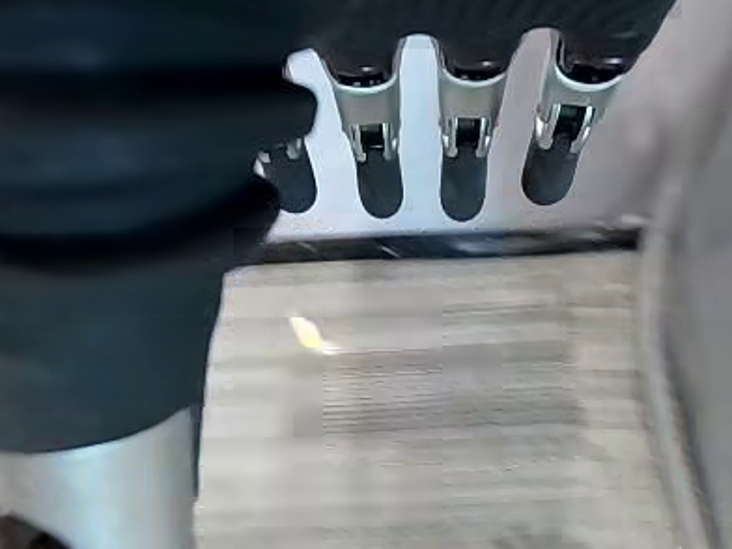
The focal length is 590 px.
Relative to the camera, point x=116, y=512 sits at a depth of 6.7 cm.
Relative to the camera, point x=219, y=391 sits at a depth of 75.5 cm.
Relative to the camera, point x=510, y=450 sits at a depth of 65.0 cm.
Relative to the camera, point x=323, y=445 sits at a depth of 69.3 cm.
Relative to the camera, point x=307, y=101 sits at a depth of 7.4 cm.
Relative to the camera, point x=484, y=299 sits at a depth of 76.5 cm.
